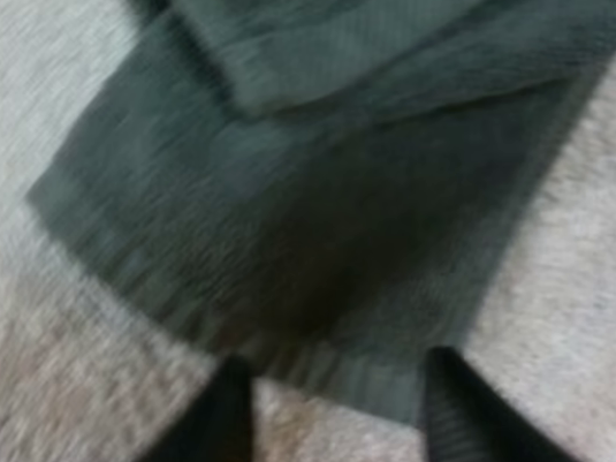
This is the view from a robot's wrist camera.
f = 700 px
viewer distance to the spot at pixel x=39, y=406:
186mm.
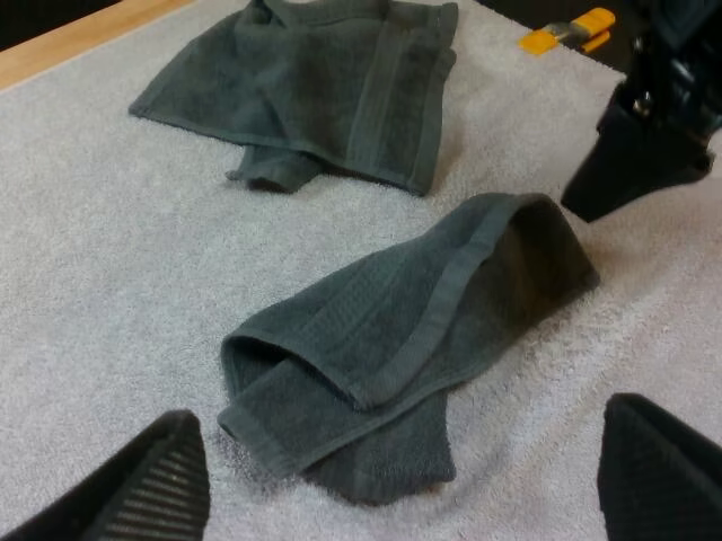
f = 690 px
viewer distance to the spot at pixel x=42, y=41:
626mm.
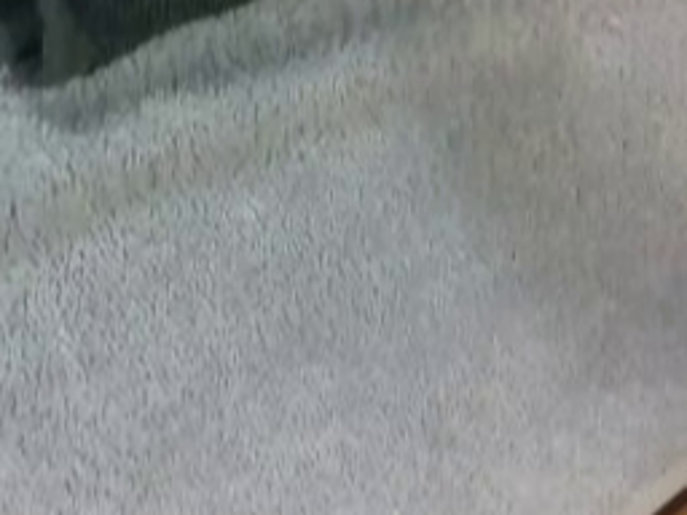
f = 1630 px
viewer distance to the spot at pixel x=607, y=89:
455mm.
